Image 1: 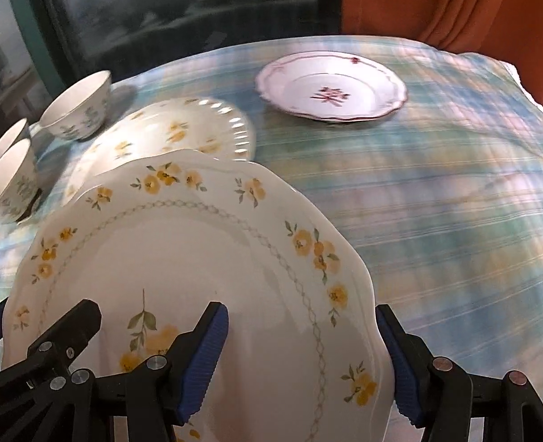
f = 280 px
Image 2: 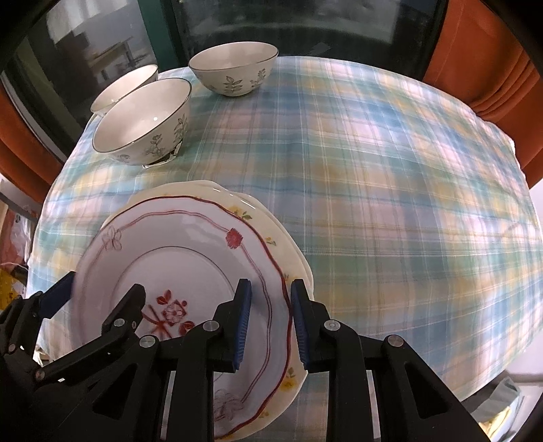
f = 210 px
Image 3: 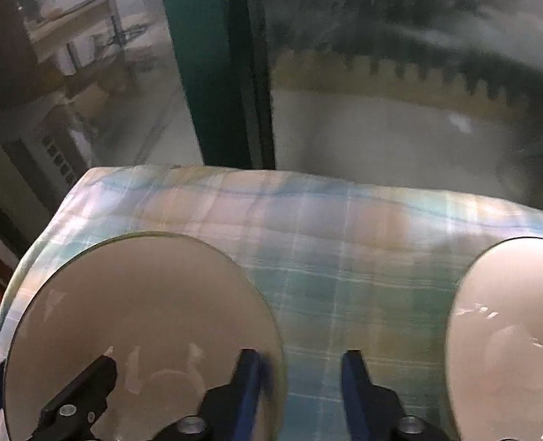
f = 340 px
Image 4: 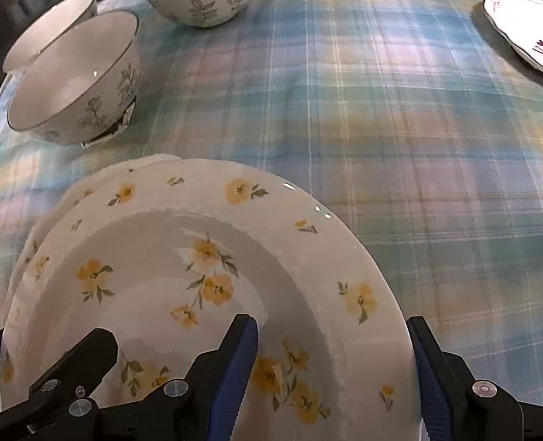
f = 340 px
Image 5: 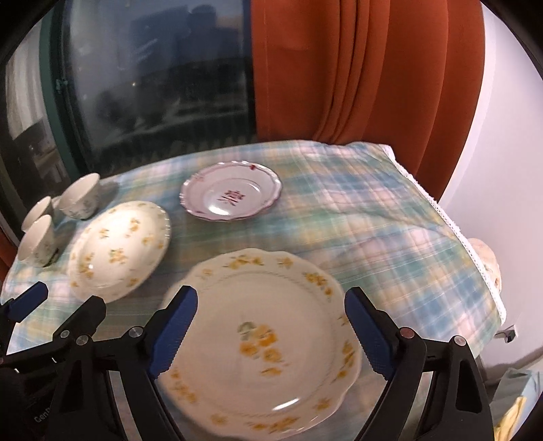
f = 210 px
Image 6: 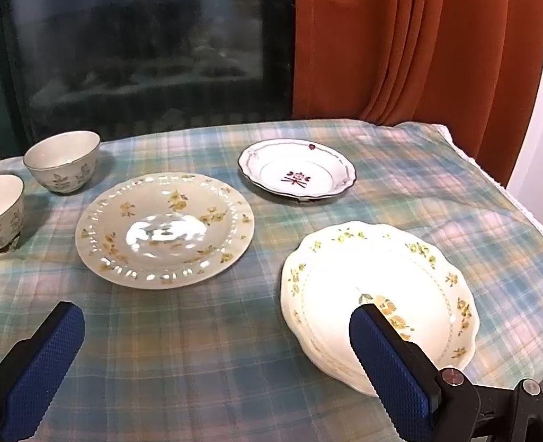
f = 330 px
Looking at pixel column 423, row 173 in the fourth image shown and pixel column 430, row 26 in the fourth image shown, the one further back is pixel column 430, row 26 in the fourth image shown.
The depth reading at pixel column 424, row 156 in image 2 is 22.2 cm.
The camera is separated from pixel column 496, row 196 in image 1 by 21.6 cm.
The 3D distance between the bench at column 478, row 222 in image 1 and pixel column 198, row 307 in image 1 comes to 24.3 cm.
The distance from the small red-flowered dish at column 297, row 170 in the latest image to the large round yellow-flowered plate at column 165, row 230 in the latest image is 23.8 cm.
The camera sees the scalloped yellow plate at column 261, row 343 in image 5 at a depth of 20.4 cm.
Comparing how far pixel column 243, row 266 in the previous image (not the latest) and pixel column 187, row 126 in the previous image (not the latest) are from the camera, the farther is pixel column 187, row 126 in the previous image (not the latest).
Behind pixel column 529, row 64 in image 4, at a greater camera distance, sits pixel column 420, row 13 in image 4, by 4.1 cm.
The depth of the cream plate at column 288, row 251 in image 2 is 12.7 cm.
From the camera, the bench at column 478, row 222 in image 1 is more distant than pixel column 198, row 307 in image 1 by 7.5 cm.
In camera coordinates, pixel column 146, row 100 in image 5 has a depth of 47.9 cm.
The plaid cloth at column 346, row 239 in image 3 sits 21.3 cm from the camera.
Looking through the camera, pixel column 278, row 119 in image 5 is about 49.3 cm away.
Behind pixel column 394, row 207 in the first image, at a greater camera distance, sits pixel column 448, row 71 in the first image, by 13.8 cm.
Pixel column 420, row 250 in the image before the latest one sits 29.0 cm from the camera.
